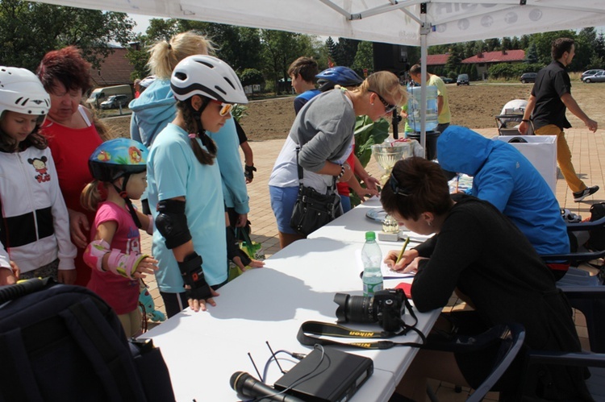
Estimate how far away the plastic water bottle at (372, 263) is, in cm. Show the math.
Endpoints: (368, 231), (372, 296)
Physical size ≈ 30.0 cm
Size in pixels = √((372 − 368)² + (296 − 231)²) = 65 px
Focal length ≈ 460 px
Distance from the camera = focal length × physical size / size in pixels = 460 × 30.0 / 65 = 212.3 cm
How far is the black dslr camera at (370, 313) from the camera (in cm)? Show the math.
Endpoints: (333, 300), (408, 300)
Physical size ≈ 28.3 cm
Size in pixels = 408 − 333 = 75 px
Distance from the camera = focal length × physical size / size in pixels = 460 × 28.3 / 75 = 173.6 cm
